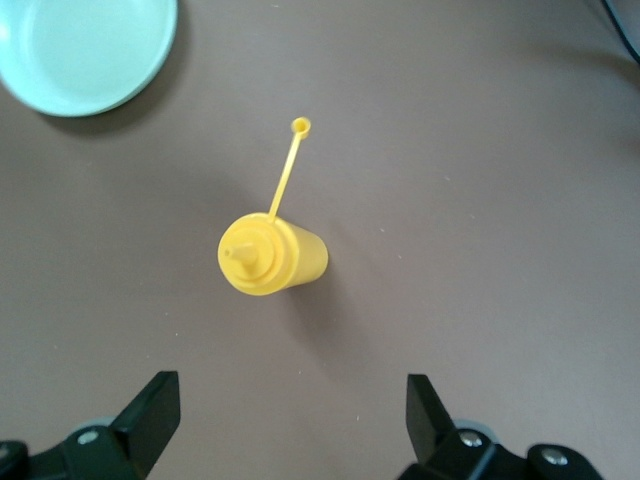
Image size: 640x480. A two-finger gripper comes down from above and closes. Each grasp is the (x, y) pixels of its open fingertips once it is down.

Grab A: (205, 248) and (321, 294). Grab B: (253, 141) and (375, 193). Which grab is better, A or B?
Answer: A

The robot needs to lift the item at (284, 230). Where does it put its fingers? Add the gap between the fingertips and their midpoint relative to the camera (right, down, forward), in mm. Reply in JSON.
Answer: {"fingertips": [[221, 212], [331, 274]], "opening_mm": 79, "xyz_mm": [-29, 1, 236]}

